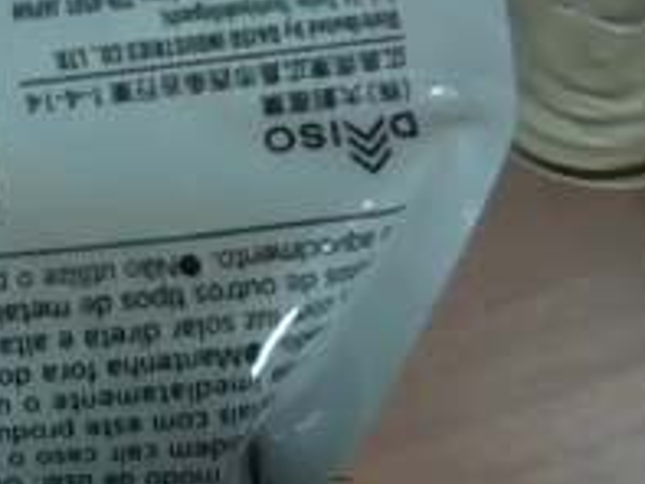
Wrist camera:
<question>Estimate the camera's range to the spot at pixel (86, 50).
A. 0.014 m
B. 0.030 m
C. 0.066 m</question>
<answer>C</answer>
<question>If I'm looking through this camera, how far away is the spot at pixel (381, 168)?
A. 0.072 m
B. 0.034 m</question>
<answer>A</answer>
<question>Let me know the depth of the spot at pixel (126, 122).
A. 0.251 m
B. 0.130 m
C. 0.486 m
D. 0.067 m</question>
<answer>D</answer>
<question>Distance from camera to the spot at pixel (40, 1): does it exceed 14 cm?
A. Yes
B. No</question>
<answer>B</answer>
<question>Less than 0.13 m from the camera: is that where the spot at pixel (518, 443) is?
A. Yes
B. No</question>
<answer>B</answer>
